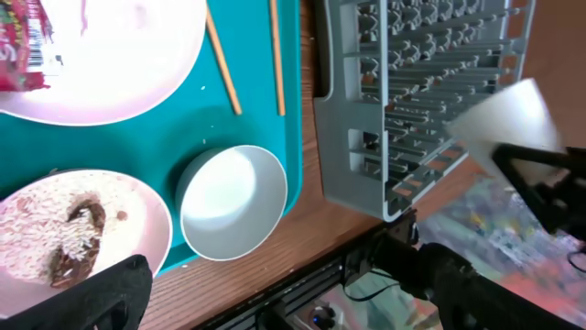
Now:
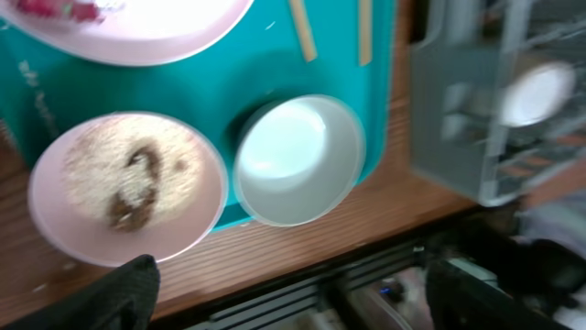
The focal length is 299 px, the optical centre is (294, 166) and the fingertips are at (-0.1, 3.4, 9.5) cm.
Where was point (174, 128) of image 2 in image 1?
[116, 181]
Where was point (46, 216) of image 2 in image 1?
out of view
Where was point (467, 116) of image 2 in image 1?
[364, 153]
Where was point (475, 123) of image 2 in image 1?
[371, 157]
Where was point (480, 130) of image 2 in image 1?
[373, 163]
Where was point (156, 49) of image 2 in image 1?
[102, 111]
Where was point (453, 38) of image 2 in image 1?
[347, 95]
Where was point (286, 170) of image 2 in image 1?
[222, 209]
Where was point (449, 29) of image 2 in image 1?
[343, 88]
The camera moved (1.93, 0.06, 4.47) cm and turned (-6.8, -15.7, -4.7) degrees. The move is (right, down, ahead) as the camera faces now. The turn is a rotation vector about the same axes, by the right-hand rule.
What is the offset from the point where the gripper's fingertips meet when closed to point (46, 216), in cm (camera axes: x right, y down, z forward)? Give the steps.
In image 1: out of view, so can't triangulate
Depth ~ 19.4 cm
Right of the camera ~ -16.3 cm
Down from the camera ~ 3.3 cm
From the fingertips = (right, down, depth) - fingertips = (-16.3, 3.3, 19.4) - (-0.1, 3.4, 9.5) = (-16.2, -0.1, 9.9) cm
If I closed now, would that point be between the fingertips? no
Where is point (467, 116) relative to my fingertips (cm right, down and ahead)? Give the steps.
In image 1: (364, 153)
Lens distortion: small
With the camera's turn undone = (364, 153) rotated by (6.8, 15.7, 4.7) degrees = (463, 124)
Disparity in y = 124 - 116 = 8 px, too small to triangulate
Depth ~ 28.3 cm
Right of the camera ~ 16.6 cm
Down from the camera ~ -4.7 cm
From the fingertips = (right, down, depth) - fingertips = (16.6, -4.7, 28.3) - (-0.1, 3.4, 9.5) = (16.7, -8.1, 18.8) cm
If I closed now, would that point be between the fingertips? no
